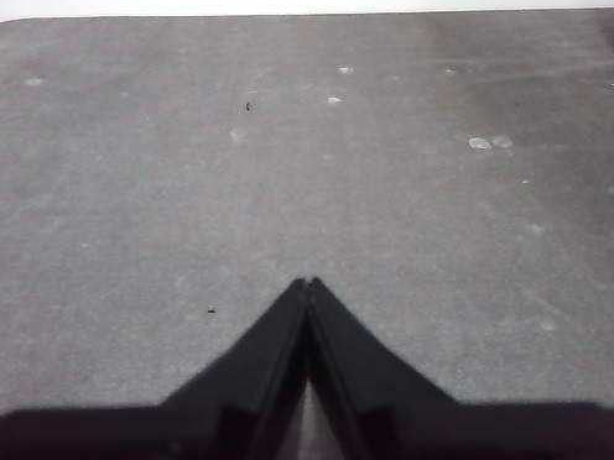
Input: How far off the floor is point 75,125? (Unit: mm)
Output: ~0 millimetres
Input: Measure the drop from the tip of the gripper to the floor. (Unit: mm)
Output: ~120 millimetres
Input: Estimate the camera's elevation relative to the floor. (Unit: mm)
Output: ~213 millimetres
